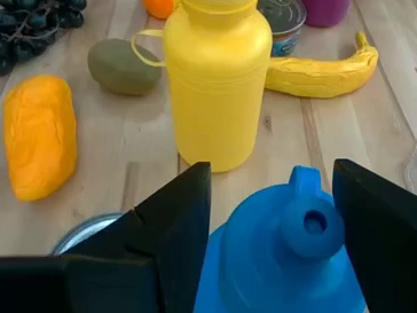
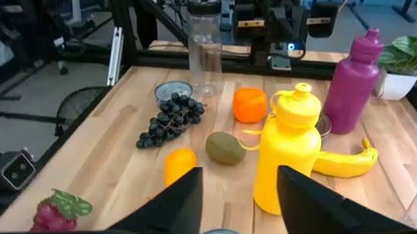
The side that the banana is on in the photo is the right.
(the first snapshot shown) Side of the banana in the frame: right.
